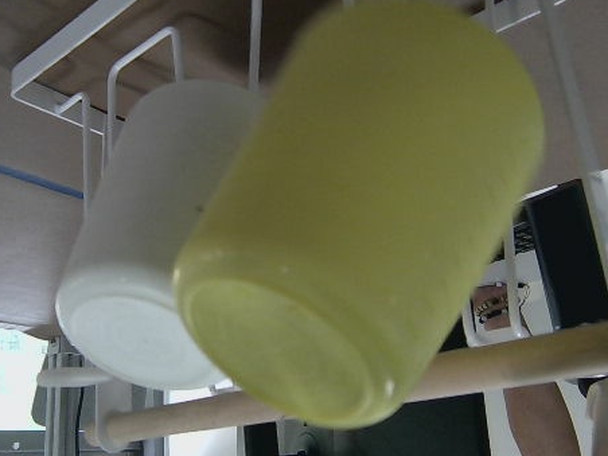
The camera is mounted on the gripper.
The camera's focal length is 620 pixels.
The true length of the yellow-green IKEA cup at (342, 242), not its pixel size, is 4 inches.
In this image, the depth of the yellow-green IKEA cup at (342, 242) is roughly 5 inches.
